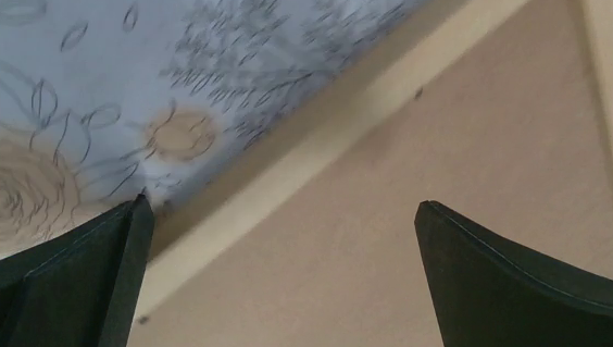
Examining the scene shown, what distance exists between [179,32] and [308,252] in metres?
0.098

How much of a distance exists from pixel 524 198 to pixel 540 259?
144 millimetres

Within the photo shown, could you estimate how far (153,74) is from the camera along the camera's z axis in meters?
0.130

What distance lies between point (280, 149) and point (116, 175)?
5.2 centimetres

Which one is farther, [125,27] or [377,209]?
[377,209]

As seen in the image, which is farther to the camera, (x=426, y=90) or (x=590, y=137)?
(x=590, y=137)

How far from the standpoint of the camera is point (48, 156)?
131 millimetres

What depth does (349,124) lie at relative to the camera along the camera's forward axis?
0.508ft

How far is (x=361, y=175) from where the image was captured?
0.576ft

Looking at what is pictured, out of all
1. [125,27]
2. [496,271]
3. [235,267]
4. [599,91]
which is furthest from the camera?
[599,91]

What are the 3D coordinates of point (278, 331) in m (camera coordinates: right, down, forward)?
(-0.012, 0.068, 0.204)

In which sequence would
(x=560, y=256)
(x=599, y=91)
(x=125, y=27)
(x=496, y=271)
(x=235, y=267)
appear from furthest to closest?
(x=560, y=256) → (x=599, y=91) → (x=235, y=267) → (x=125, y=27) → (x=496, y=271)

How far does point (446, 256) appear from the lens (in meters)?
0.126

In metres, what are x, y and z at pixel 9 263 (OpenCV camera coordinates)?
(-0.058, 0.018, 0.089)

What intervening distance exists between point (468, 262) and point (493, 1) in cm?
9.0

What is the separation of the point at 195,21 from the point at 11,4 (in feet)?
0.147

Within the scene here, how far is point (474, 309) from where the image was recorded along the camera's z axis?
10.8cm

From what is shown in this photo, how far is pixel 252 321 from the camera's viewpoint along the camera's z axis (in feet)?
0.636

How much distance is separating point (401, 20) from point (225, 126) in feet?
0.221

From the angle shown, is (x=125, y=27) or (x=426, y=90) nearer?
(x=125, y=27)

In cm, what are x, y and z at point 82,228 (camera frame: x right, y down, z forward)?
(-5.5, 1.4, 11.3)

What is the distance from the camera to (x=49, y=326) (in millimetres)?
86

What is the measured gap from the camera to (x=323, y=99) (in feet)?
0.504
